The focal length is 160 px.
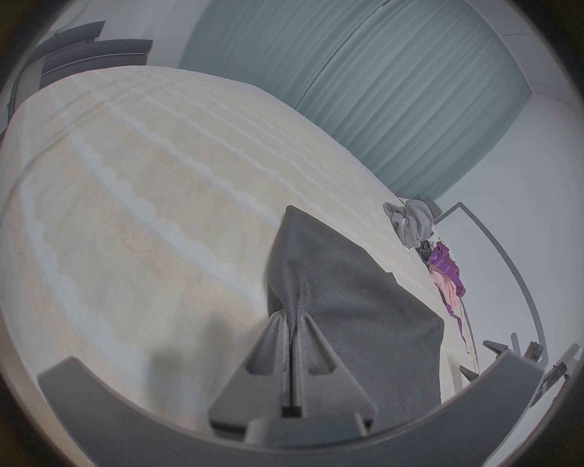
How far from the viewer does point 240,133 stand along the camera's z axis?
0.239 meters

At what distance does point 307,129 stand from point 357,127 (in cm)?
92.6

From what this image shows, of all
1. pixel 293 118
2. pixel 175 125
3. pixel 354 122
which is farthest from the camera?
pixel 354 122

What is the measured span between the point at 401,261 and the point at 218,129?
0.449 m

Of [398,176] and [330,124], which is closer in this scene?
[330,124]

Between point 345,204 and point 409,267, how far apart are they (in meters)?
0.242

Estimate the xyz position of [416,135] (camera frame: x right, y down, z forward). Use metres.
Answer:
(1.148, -0.898, 1.057)

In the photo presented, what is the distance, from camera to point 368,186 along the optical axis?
1.943 ft

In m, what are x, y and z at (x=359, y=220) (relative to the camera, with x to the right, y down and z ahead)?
(0.133, -0.025, 0.295)

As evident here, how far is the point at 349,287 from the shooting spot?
0.146m

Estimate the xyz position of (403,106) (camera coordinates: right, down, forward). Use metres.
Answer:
(0.971, -1.101, 0.949)

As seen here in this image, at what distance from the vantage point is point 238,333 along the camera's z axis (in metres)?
0.083

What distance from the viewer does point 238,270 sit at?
108mm

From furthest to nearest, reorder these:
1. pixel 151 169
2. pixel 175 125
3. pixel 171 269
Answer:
pixel 175 125
pixel 151 169
pixel 171 269

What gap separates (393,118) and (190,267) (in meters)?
1.711

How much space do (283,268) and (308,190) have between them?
162 mm

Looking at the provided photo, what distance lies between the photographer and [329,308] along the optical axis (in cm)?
12.1

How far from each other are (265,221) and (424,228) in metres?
0.527

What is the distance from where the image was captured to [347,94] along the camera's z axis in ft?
3.395

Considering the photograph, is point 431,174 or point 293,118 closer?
point 293,118

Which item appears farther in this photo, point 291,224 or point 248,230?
point 291,224

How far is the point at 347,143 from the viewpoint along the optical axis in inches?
51.36

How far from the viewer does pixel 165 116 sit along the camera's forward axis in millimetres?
157
